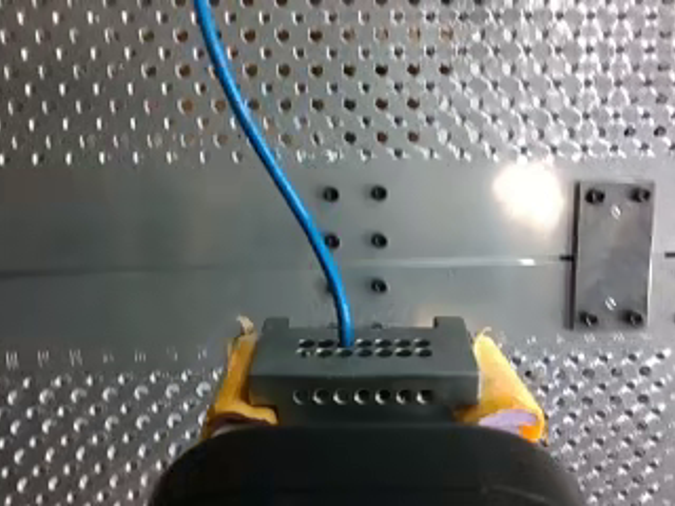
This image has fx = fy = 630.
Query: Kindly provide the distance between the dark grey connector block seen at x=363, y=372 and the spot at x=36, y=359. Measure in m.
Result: approx 0.364 metres
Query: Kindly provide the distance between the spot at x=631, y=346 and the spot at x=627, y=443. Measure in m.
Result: approx 0.071 metres
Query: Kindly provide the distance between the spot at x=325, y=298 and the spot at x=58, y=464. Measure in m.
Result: approx 0.208 metres
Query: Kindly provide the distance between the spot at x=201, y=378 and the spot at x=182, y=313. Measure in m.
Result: approx 0.045 metres
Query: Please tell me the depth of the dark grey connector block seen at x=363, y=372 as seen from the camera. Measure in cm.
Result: About 10.8 centimetres.
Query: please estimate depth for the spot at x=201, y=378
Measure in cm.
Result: Approximately 41.8 centimetres.
